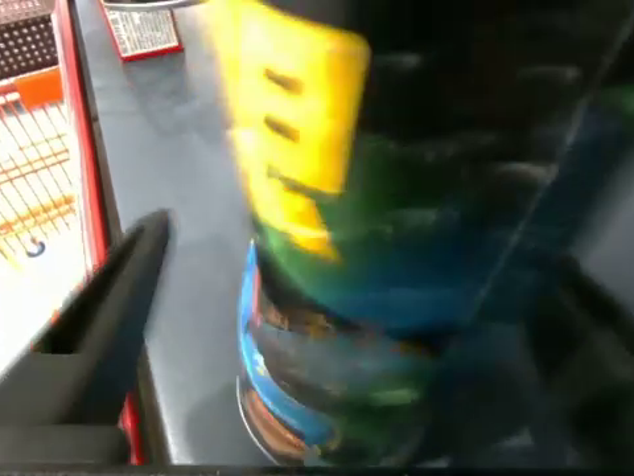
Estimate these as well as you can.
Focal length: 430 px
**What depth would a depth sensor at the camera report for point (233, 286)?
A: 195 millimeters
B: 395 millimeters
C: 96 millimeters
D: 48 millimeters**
A

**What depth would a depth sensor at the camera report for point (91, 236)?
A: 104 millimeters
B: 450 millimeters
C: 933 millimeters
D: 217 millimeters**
D

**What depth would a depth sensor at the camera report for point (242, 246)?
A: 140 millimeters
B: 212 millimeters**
B

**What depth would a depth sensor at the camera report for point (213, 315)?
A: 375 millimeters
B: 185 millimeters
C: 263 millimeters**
B

